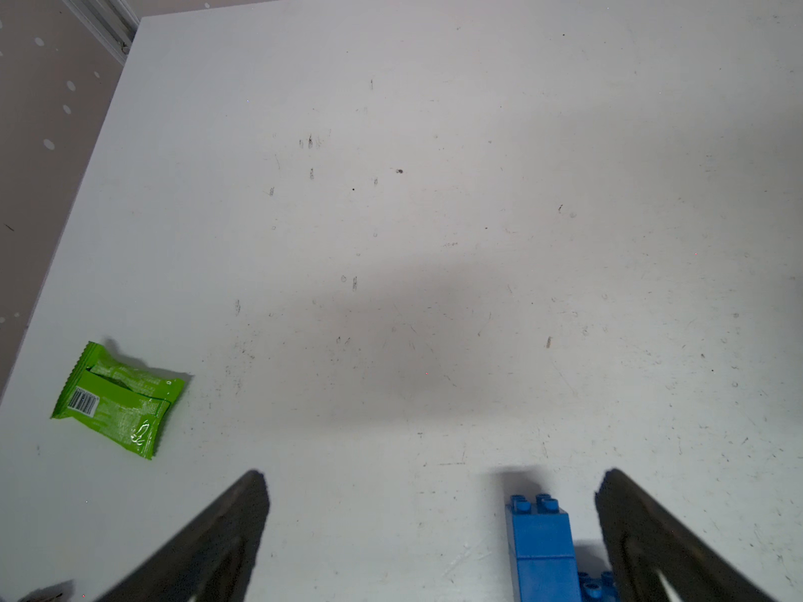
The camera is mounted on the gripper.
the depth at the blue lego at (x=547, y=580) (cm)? 17.9 centimeters
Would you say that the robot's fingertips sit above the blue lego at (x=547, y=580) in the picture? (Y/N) Y
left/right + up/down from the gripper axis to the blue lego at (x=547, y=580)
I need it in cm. 6.2 centimeters right, 11.9 centimeters down
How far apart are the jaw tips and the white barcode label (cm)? 29.5 centimeters
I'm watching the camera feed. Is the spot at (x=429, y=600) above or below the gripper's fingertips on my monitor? below
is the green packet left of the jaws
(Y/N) Y
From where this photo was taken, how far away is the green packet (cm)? 24.5 centimeters
